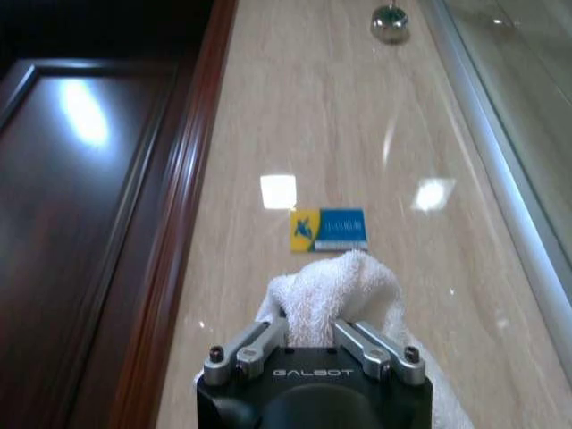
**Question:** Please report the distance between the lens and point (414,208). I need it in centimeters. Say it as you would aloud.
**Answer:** Forty-nine centimetres.

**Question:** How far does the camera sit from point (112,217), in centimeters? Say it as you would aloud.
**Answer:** Sixty-two centimetres.

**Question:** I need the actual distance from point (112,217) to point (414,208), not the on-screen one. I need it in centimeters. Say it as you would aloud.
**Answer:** Sixty-one centimetres.

